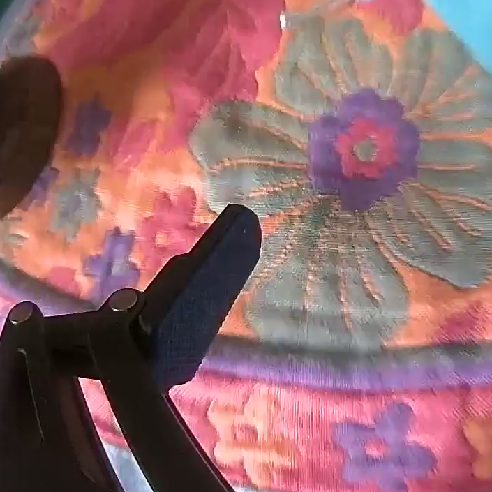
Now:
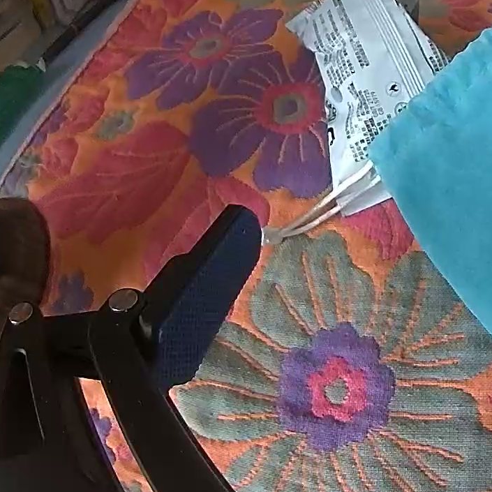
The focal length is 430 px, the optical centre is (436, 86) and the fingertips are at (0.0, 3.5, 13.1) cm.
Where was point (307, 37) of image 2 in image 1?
out of view
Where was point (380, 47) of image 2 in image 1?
out of view
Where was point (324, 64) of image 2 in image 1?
out of view
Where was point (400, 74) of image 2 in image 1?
out of view
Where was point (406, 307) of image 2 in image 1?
[423, 70]
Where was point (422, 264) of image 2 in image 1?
[434, 36]
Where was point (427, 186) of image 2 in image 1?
out of view
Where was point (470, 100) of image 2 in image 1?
out of view
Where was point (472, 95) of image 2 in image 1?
out of view
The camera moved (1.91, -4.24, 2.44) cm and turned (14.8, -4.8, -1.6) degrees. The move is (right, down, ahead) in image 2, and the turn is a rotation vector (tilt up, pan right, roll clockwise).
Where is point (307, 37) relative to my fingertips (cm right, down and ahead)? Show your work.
Same point in image 1: out of view, so can't triangulate
Depth ≈ 21.4 cm
Right of the camera ≈ -6.7 cm
Down from the camera ≈ -2.5 cm
Offset = (right, down, depth) − fingertips = (-6.7, -2.5, 21.4) − (0.0, 3.5, 13.1) = (-6.7, -6.0, 8.3) cm
Between the fingers? no
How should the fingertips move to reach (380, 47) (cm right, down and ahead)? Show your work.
Same point in image 1: out of view, so can't triangulate
Depth ≈ 19.0 cm
Right of the camera = (x − centre x) × depth ÷ focal length = (380 − 436) × 19.0 ÷ 430 = -2.5 cm
Down from the camera = (y − centre y) × depth ÷ focal length = (47 − 86) × 19.0 ÷ 430 = -1.7 cm
Offset = (right, down, depth) − fingertips = (-2.5, -1.7, 19.0) − (0.0, 3.5, 13.1) = (-2.5, -5.2, 5.9) cm
Between the fingers? no
